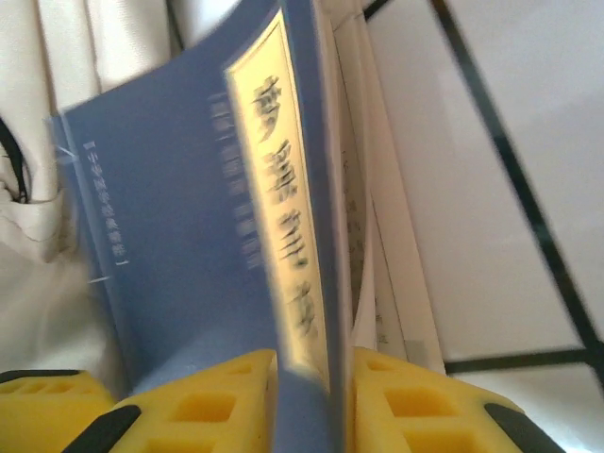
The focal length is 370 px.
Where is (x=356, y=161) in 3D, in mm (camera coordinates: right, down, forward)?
(16, -20, 106)

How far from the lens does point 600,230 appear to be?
7.7 cm

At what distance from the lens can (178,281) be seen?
133 mm

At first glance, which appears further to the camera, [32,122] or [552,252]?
[32,122]

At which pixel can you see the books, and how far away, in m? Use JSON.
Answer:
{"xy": [180, 236], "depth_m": 0.129}

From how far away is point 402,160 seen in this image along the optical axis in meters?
0.10

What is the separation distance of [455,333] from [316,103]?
0.230 ft

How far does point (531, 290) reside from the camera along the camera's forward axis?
8.7 cm

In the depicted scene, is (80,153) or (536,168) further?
(80,153)

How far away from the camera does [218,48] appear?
0.342ft

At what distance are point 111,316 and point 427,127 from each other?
0.484 feet

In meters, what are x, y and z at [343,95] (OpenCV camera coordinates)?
(0.012, -0.039, 0.108)

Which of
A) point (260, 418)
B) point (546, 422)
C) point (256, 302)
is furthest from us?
point (256, 302)

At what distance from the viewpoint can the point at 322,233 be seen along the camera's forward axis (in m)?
0.09

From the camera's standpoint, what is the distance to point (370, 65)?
0.11 m

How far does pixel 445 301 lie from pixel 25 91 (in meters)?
0.20

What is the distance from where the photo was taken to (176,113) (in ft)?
0.39

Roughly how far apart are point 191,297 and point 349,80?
0.09 metres
